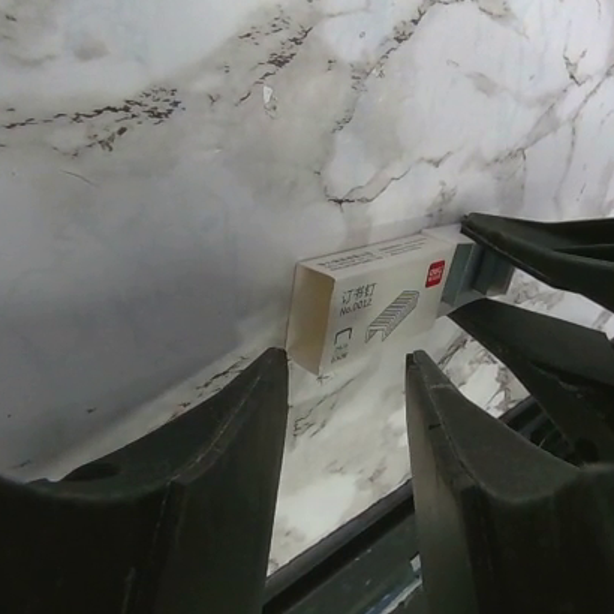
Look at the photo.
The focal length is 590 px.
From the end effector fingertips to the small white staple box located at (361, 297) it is 0.020m.
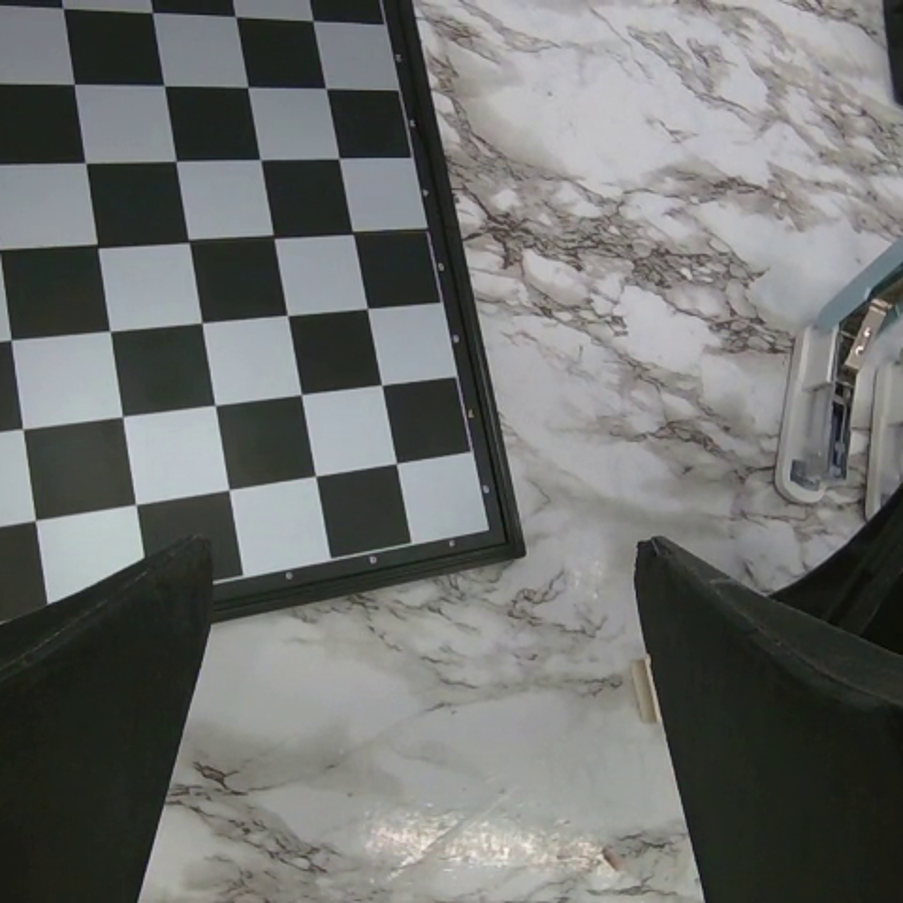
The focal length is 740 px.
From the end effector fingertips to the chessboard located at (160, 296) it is 0.211m.
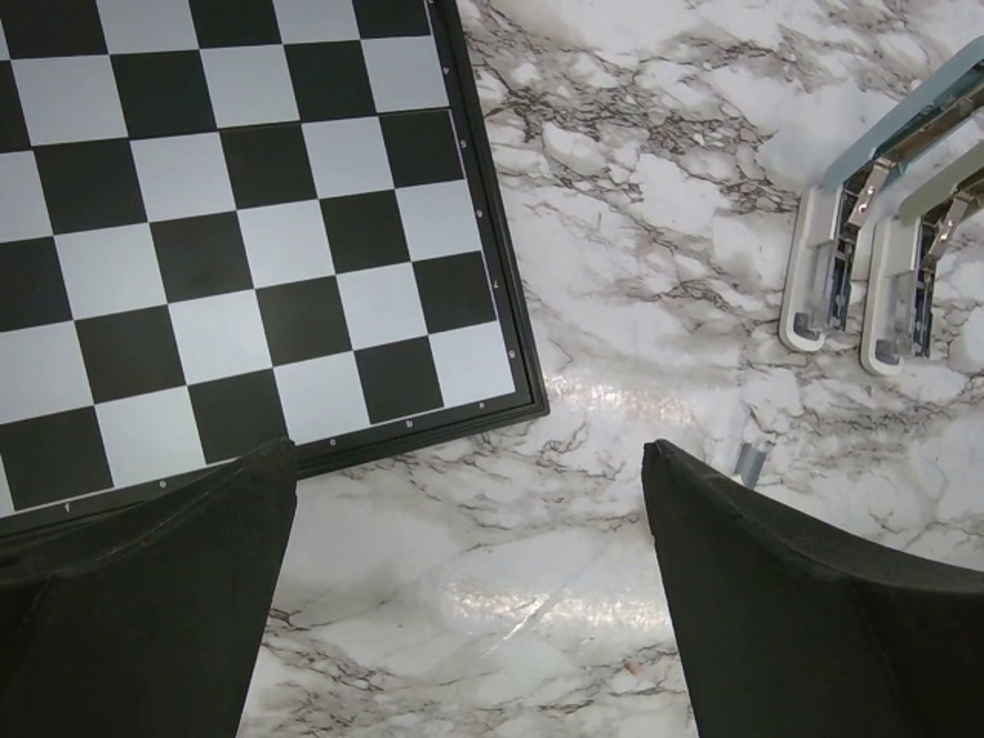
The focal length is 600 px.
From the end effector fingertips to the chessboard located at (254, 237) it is 0.173m.
